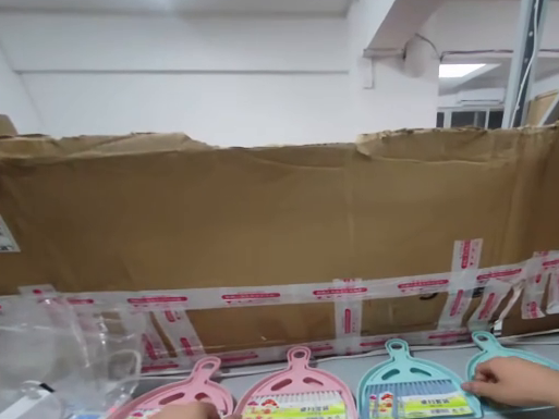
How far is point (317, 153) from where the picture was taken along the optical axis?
1.509 ft

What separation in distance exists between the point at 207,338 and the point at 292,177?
1.212ft

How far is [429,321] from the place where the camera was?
542 mm

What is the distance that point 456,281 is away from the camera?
494mm

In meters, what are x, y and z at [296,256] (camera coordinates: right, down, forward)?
(0.024, 0.088, 0.495)

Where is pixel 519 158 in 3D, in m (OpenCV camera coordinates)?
(0.326, -0.097, 0.456)

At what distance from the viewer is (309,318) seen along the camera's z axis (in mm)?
556

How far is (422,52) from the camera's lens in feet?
10.065

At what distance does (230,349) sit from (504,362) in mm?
435

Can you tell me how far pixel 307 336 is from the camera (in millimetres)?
563

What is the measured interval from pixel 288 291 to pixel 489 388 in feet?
1.072

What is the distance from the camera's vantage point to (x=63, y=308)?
518 mm

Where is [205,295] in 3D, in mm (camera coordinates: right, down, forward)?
(-109, 169, 522)

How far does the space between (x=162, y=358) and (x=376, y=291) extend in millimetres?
393

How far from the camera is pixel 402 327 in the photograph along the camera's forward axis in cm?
55.4

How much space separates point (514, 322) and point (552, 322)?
0.265 ft

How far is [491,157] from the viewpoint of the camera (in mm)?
456
